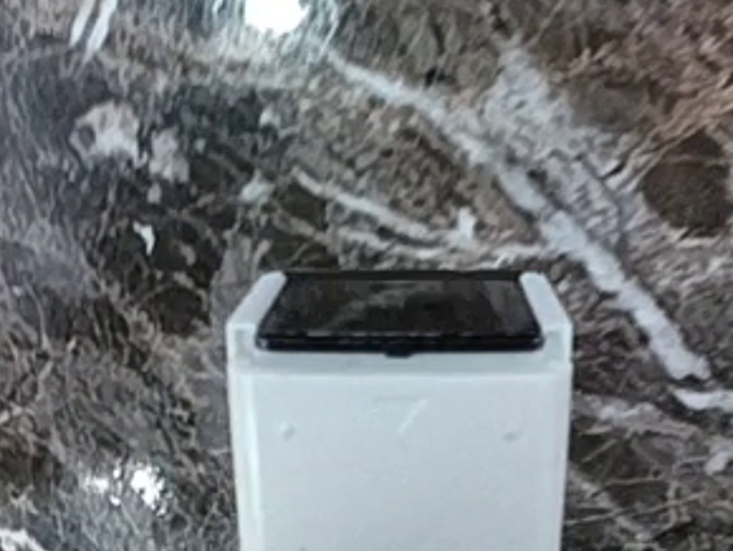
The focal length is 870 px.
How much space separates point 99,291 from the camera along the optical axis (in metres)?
0.172

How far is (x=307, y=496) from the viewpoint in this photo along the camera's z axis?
7.3 centimetres

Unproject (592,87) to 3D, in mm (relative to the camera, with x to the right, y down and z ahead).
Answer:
(38, -31, 140)

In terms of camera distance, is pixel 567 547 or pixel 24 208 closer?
pixel 567 547

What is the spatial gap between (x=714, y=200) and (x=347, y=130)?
6.5 centimetres

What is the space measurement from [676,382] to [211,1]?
111mm

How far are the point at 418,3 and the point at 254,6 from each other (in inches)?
1.26

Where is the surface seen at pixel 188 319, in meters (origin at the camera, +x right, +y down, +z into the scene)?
(-0.035, 0.009, 0.166)

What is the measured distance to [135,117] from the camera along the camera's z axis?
0.545 ft

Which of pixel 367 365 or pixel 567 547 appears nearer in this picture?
pixel 367 365

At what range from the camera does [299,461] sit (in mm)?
73

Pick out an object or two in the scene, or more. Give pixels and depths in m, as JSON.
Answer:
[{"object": "remote control", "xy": [400, 478], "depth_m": 0.072}]

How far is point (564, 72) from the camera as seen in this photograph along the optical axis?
5.56 inches

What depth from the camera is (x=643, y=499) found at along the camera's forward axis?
144mm

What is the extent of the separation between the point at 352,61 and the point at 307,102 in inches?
0.44

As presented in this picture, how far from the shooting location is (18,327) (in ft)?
0.587

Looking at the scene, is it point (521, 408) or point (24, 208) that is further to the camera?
point (24, 208)

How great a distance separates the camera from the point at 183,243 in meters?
0.165
